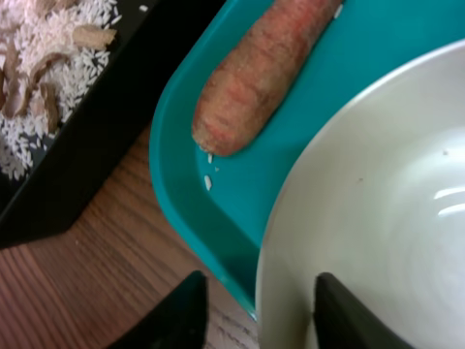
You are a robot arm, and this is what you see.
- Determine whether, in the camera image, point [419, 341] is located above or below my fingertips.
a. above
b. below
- b
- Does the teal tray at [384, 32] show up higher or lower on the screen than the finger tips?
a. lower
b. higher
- b
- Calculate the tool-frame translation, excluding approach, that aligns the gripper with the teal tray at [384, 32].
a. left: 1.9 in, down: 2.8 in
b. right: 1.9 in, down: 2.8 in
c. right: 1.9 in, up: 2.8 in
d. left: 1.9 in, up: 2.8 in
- c
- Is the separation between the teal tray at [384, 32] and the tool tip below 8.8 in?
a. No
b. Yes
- b
